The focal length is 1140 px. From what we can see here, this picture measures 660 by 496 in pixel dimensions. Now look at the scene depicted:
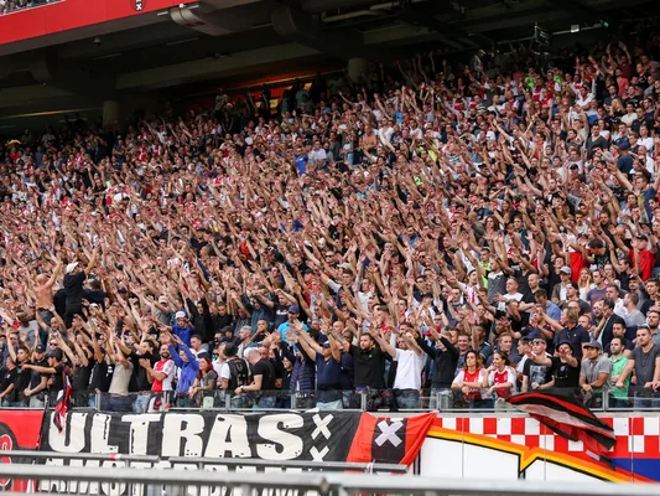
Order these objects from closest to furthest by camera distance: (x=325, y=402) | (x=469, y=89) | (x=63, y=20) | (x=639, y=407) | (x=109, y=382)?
(x=639, y=407), (x=325, y=402), (x=109, y=382), (x=469, y=89), (x=63, y=20)

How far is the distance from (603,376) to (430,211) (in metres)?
6.98

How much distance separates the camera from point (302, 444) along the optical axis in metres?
13.2

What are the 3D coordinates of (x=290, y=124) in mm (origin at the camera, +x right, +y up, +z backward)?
(-888, 2760, -25491)

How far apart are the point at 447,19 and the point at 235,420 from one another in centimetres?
1600

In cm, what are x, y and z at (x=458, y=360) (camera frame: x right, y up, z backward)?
(153, -133, -1354)

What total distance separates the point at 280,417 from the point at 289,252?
19.5ft

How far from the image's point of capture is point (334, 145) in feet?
77.5

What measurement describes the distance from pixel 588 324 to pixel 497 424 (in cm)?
186

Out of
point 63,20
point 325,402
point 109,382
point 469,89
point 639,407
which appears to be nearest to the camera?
point 639,407

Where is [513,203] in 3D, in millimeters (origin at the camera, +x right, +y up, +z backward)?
(2787, 669, -17349)

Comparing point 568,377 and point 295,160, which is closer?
point 568,377

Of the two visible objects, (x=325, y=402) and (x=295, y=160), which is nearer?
(x=325, y=402)

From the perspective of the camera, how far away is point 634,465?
11.1 meters

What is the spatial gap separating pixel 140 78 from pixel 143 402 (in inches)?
806

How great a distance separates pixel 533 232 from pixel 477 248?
954mm

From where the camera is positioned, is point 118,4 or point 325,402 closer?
point 325,402

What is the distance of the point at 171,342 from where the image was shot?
16.4m

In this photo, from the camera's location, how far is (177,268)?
19.9 meters

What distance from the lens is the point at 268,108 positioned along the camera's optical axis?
28.4 metres

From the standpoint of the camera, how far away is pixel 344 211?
1985cm

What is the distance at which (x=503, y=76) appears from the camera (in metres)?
23.0

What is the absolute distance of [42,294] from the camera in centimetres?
2011
